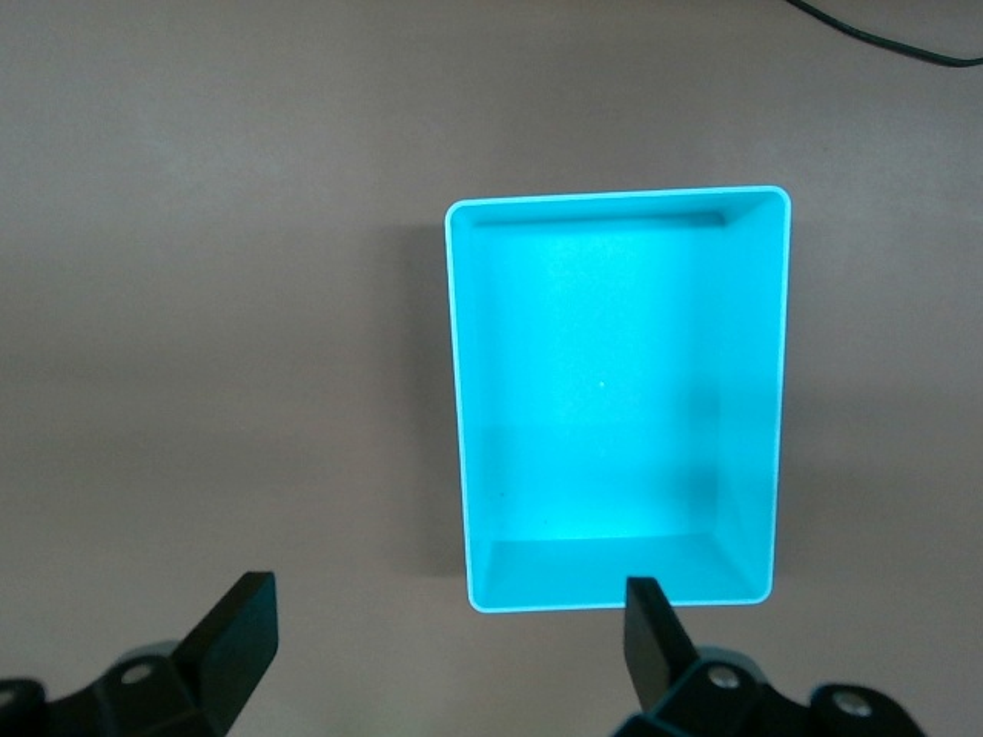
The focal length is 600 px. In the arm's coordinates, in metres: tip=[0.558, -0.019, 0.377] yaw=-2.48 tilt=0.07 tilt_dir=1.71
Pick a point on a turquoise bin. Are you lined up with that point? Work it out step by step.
Turquoise bin: pixel (619, 315)
Going straight down, the gripper lands at: (493, 364)
Offset right in the picture ≈ 0.114 m
Offset up in the picture ≈ 0.043 m
Picture right, in the arm's axes = (cos(yaw), sin(yaw)) = (cos(-2.48), sin(-2.48)) = (-0.789, -0.614)
Picture up, in the arm's axes = (-sin(yaw), cos(yaw)) = (0.614, -0.789)
Move = offset right × picture right + offset up × picture up = 0.114 × (-0.789, -0.614) + 0.043 × (0.614, -0.789) = (-0.064, -0.104) m
Target = tip + move = (0.558, -0.019) + (-0.064, -0.104) = (0.494, -0.123) m
Distance to move = √((-0.064)² + (-0.104)²) = 0.122 m
Lined up (within 0.02 m)? 0.122 ≥ 0.02, so no
